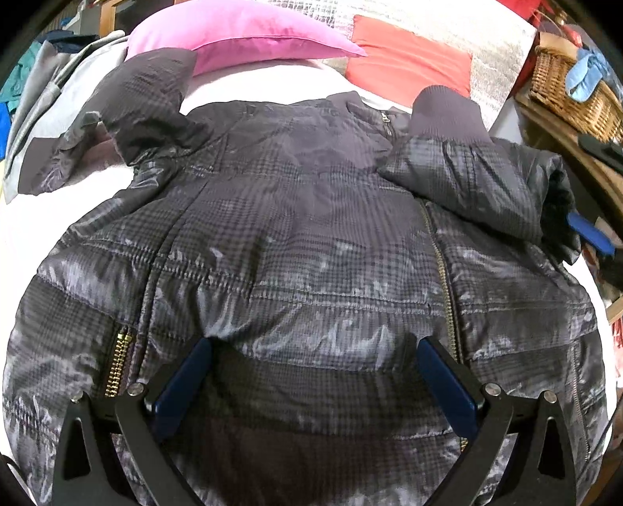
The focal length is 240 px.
- the surface at (353, 396) depth: 0.09 m.
- the surface at (239, 313) distance from viewpoint: 0.11 m.
- the surface at (423, 286) camera depth: 0.13 m.
